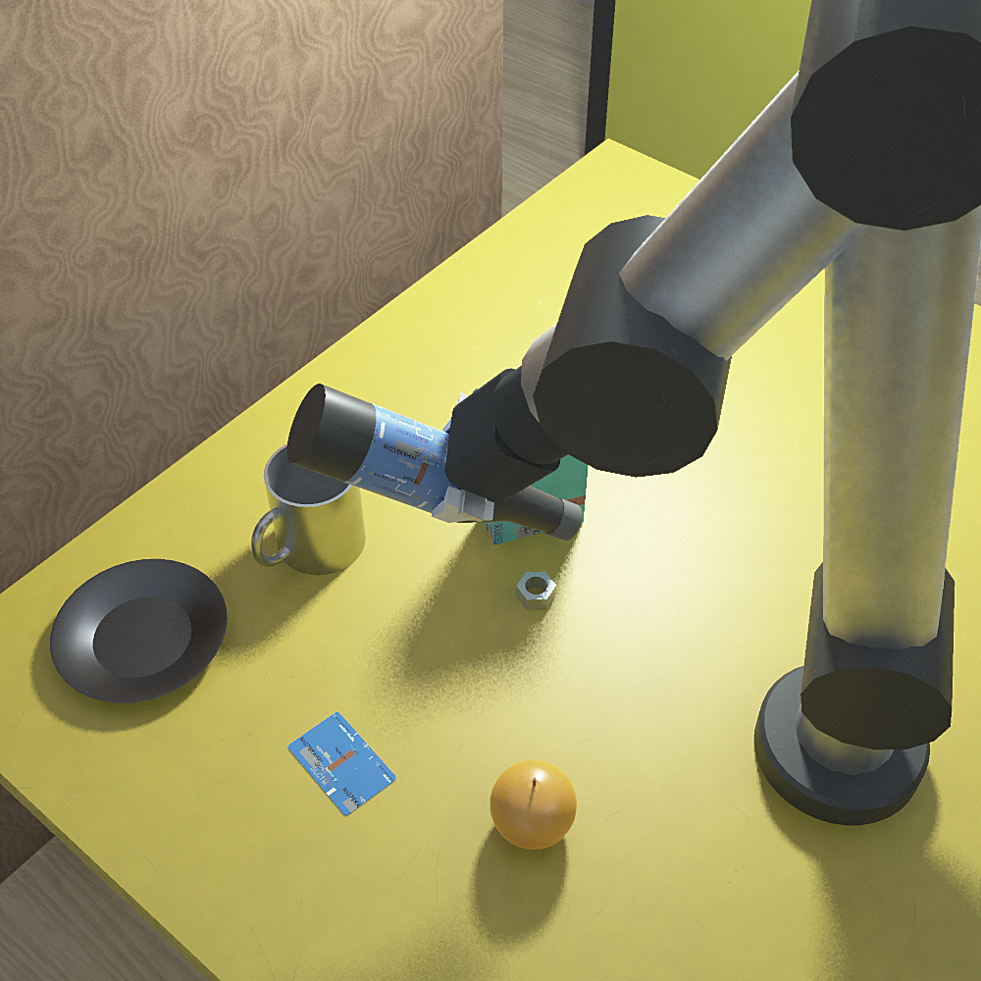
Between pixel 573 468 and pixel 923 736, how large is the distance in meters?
0.402

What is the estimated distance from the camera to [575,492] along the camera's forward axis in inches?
47.98

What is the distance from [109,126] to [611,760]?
0.790m

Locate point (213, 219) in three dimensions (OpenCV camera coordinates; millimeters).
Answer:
(-317, -310, 1455)

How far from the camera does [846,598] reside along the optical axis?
886 millimetres

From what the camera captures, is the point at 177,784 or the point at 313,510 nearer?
the point at 177,784

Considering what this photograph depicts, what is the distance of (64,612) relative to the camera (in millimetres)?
1166

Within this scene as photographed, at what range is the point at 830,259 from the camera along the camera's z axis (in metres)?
0.683

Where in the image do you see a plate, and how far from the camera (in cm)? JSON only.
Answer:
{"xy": [138, 631], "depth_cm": 116.7}

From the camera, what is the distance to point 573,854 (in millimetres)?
1029

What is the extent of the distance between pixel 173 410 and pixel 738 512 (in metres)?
0.712

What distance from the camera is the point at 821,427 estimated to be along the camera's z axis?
134.2 cm

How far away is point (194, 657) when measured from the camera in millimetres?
1139

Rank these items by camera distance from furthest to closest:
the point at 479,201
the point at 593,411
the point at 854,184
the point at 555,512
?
the point at 479,201, the point at 555,512, the point at 593,411, the point at 854,184

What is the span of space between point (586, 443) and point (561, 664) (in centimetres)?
43.0

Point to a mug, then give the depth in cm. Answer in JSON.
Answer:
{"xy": [309, 527], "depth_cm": 116.0}

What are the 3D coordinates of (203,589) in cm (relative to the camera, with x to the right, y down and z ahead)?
(-26.7, 9.2, 118.6)

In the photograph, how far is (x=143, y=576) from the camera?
1.198m

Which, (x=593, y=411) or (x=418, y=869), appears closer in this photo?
(x=593, y=411)
